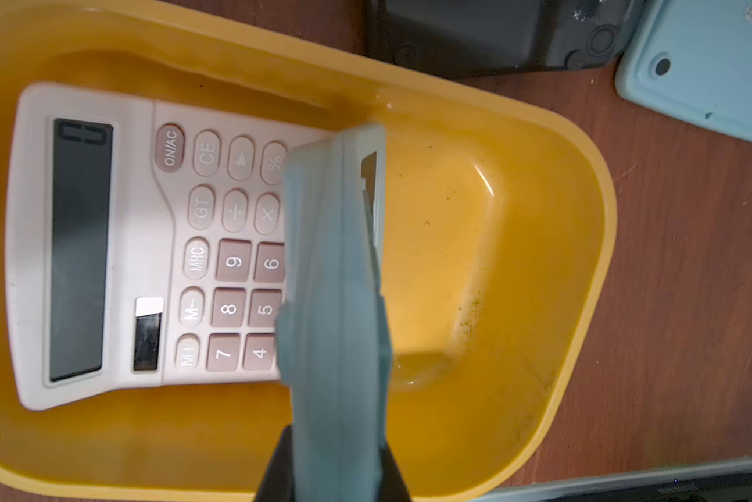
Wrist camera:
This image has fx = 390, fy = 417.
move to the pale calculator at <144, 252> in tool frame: left: 8.1cm / up: 0.4cm / forward: 8.0cm
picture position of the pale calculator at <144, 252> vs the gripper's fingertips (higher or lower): higher
